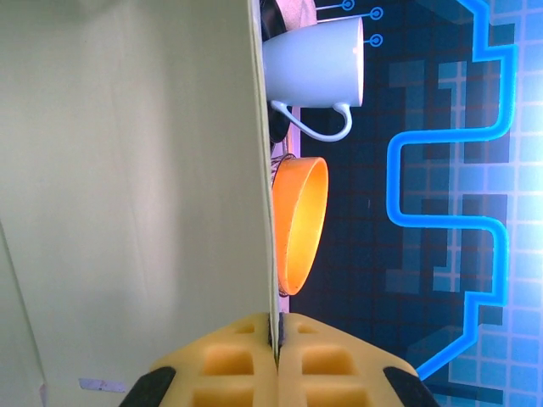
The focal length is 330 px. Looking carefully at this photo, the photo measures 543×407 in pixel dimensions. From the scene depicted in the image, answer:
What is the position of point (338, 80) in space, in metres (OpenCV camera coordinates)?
(0.061, -0.118, 0.307)

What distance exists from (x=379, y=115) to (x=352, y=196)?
120mm

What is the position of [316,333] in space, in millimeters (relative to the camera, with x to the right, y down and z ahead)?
(10, 29, 76)

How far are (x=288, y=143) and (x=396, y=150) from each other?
0.15m

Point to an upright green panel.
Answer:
(136,186)

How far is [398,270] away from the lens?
472 millimetres

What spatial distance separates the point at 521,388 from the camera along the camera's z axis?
43.4 cm

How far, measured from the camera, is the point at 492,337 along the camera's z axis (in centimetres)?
44.1

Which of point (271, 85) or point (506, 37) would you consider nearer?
point (271, 85)

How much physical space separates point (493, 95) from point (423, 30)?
0.12 meters

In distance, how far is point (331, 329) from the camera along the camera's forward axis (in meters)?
0.08

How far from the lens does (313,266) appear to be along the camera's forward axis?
508mm

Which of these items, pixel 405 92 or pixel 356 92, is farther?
pixel 405 92

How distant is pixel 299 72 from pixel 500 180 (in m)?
0.31

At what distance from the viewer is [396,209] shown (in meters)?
0.47

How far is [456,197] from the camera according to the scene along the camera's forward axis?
44.5 cm

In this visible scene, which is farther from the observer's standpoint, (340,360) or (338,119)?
(338,119)

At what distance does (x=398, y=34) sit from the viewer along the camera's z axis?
0.45 m
